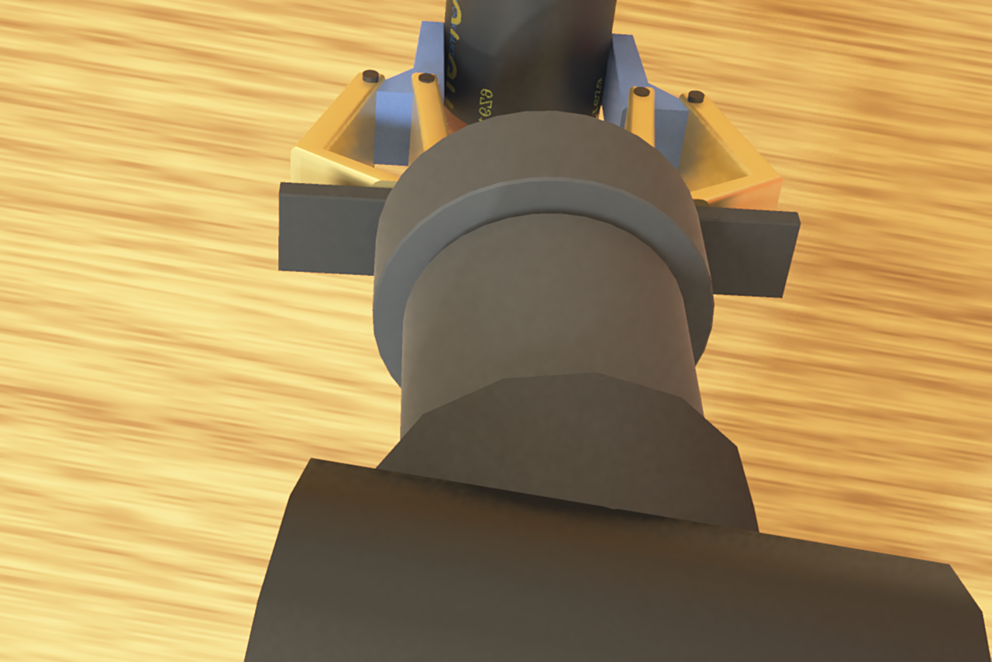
Of the surface at (578,424) and the surface at (348,429), the camera is farther from the surface at (348,429).
The image puts the surface at (633,182) at a depth of 0.376 m.
Straight-line distance, the surface at (836,389) to the surface at (587,597): 0.416 m.
In this photo, of the surface at (368,594) and the surface at (836,389), the more distant one is the surface at (836,389).
From the camera's viewpoint, the farther of the surface at (587,597) and the surface at (197,647) is the surface at (197,647).
The real-world distance between the surface at (578,424) and the surface at (197,647) is approximately 0.385 m.
